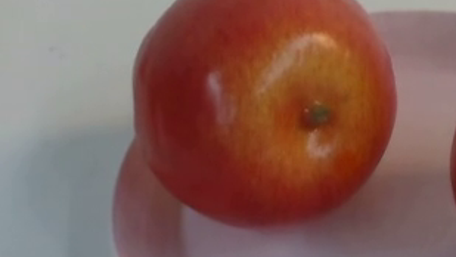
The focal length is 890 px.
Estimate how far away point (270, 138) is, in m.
0.23
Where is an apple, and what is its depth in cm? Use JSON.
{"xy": [264, 76], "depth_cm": 22.3}
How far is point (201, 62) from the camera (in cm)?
22.5
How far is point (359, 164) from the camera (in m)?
0.24
